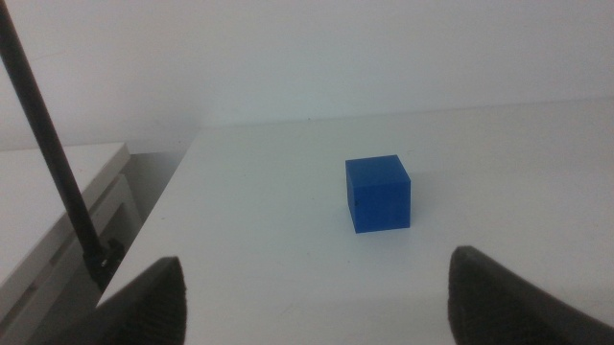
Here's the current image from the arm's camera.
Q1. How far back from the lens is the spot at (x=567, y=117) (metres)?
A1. Roughly 0.564 metres.

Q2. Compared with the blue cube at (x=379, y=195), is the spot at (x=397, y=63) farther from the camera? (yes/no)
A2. Yes.

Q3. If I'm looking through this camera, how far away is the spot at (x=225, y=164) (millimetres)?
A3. Roughly 558 millimetres.

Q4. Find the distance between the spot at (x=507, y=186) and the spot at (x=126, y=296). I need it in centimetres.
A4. Roughly 42.2 centimetres.

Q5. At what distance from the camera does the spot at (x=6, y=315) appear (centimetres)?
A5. Roughly 39.8 centimetres.

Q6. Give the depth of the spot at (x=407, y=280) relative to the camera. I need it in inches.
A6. Roughly 13.5 inches.

